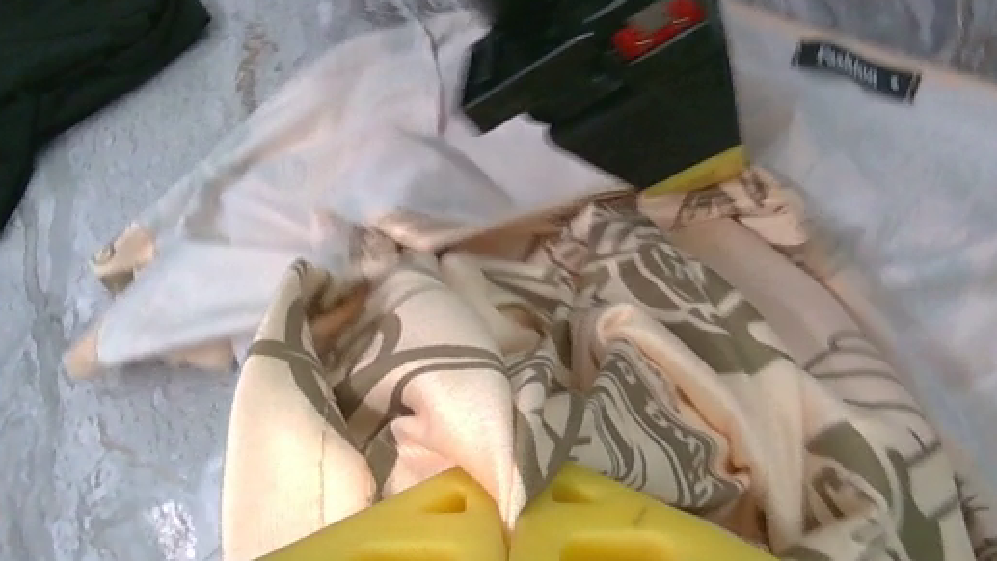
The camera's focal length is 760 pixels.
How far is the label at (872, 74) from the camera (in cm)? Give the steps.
Physical span ≈ 5.1 cm
Edges: (797, 48), (917, 90)
Span in the image = √((917 - 797)² + (90 - 48)²) = 127 px
Distance = focal length · physical span / span in the image = 760 · 5.1 / 127 = 30.5 cm
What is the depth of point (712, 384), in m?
0.147
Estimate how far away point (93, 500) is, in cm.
27.9
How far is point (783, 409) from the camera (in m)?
0.154
